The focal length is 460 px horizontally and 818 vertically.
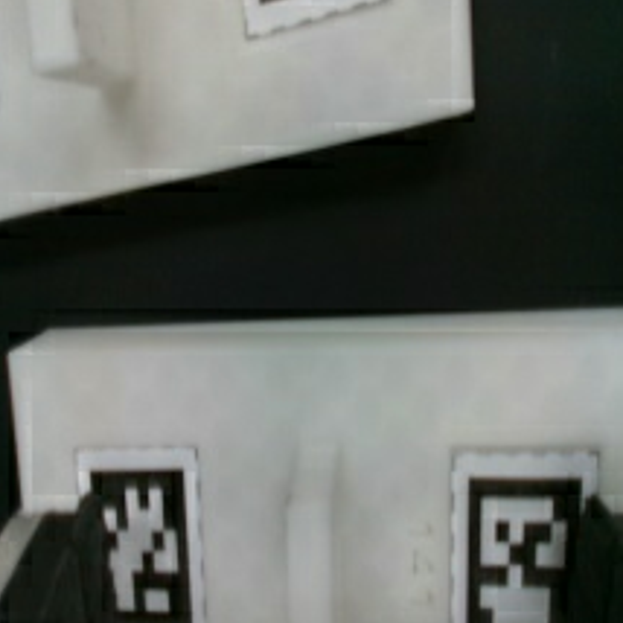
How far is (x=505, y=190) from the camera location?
0.09 metres

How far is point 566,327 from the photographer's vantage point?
0.266ft

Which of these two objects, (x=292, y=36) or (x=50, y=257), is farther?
(x=50, y=257)

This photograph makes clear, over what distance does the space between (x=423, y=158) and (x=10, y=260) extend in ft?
0.30

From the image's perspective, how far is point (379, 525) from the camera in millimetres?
87

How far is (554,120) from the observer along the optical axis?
8.8cm

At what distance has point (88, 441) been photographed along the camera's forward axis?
3.58 inches

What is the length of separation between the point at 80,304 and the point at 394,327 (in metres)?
0.07

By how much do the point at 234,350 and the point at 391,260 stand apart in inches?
1.32

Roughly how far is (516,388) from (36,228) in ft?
0.33

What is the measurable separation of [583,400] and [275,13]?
0.217ft

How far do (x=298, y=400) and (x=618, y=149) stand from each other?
67 millimetres

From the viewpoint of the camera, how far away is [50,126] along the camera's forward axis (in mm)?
86

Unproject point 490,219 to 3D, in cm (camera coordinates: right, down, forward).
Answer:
(3.6, -1.0, 9.1)

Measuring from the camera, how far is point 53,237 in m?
0.10

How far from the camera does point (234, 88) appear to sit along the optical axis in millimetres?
82

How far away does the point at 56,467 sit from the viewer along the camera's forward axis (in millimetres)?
85

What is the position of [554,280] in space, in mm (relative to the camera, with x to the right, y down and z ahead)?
(48, -3, 91)

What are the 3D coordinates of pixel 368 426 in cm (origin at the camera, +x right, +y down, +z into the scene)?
(1.1, 1.2, 8.5)

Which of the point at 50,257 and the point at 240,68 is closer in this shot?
the point at 240,68
